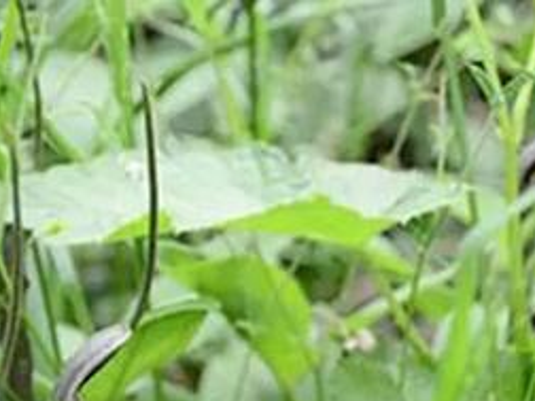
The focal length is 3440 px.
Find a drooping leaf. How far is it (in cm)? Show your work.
Position in the image: (228, 194)
Opposite edges: (28, 198), (453, 194)
Apparent span = √((453 − 28)² + (198 − 194)²) = 425 px
True span ≈ 11.2 cm
Depth = focal length × true span ÷ apparent span = 3440 × 11.2 ÷ 425 = 90.7 cm
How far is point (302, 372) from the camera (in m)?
0.985
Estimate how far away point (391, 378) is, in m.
0.900
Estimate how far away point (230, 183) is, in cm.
91.3
